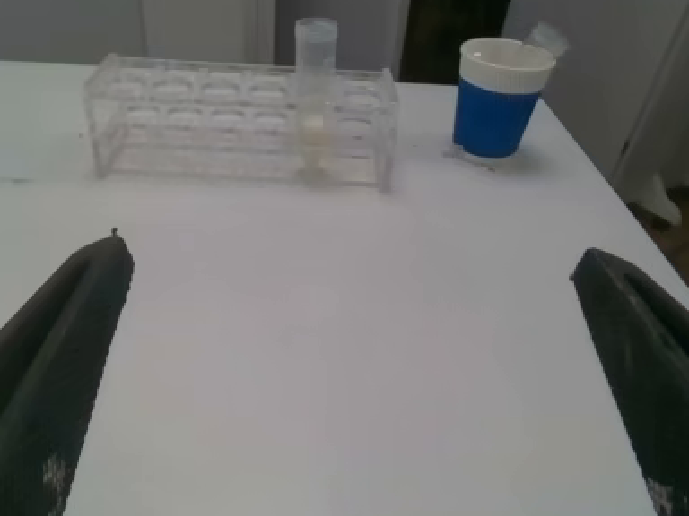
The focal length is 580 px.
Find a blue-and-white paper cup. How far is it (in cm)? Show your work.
Pixel: (506, 65)
Edge pixels: (498, 156), (510, 40)
Apparent size = √((510 − 498)² + (156 − 40)²) = 117 px
Physical size ≈ 10.0 cm
Depth = focal length × physical size ÷ apparent size = 580 × 10.0 ÷ 117 = 49.6 cm
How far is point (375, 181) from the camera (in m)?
0.480
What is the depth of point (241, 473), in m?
0.277
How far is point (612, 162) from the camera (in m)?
1.583
